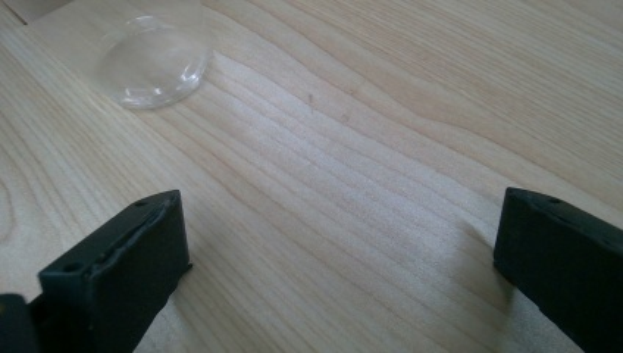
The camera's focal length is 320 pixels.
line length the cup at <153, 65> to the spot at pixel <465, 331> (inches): 5.7
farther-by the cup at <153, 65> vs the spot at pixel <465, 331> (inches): 1.8
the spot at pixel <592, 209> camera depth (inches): 4.0
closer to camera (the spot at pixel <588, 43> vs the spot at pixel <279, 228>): spot at pixel <279, 228>
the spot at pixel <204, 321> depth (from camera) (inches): 3.4
